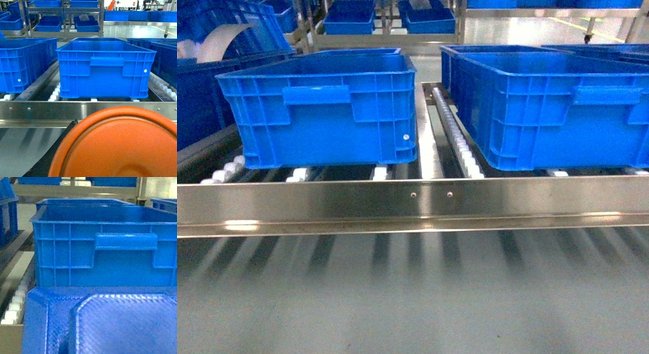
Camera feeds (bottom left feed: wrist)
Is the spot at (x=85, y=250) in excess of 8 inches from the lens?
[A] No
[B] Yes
[B]
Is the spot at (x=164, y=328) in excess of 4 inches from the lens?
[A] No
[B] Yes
[A]
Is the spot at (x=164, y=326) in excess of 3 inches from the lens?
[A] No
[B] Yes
[A]
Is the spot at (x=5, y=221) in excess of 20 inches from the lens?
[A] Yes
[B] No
[A]
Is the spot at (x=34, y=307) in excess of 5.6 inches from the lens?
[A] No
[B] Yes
[A]
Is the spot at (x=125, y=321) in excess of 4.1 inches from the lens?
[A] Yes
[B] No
[B]
